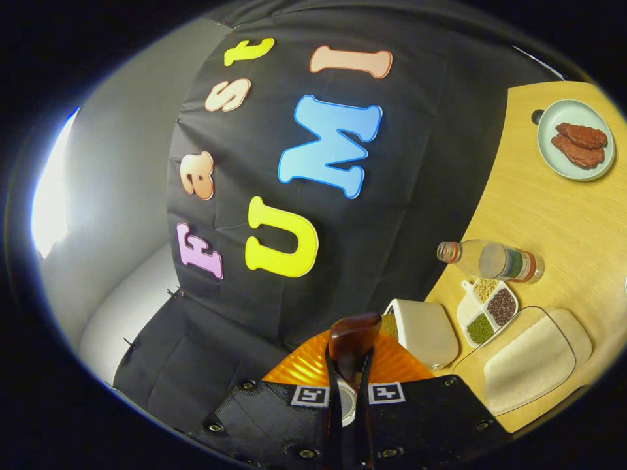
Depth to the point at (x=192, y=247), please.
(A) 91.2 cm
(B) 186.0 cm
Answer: (A)
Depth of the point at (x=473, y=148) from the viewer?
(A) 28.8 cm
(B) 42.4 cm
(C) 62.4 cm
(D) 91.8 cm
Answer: (B)
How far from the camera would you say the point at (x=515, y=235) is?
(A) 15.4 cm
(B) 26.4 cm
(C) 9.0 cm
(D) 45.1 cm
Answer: (B)
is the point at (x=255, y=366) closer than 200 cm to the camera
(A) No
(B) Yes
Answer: (B)
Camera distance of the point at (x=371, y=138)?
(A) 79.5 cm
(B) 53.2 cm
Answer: (B)
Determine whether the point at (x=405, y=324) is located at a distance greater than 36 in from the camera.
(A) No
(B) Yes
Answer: (A)
